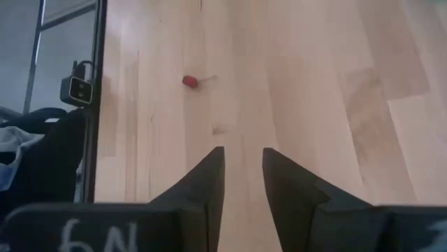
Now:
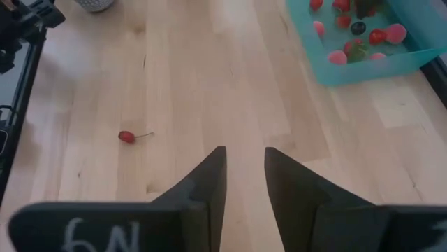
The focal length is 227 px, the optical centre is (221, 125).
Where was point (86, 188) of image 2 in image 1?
[158, 131]
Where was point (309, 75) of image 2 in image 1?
out of view
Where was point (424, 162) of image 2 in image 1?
out of view
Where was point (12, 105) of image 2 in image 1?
[91, 60]
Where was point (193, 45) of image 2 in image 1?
out of view
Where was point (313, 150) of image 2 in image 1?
[404, 85]
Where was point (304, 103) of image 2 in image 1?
[396, 28]
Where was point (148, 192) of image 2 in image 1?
[214, 133]
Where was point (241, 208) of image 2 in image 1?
[310, 151]
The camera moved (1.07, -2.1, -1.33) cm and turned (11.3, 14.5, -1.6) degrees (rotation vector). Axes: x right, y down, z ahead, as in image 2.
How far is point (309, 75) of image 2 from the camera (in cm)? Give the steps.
Match in image 1: out of view, so can't triangulate
Depth ≈ 39.6 cm
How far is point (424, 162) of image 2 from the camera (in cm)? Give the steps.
Match in image 1: out of view, so can't triangulate
Depth ≈ 31.9 cm
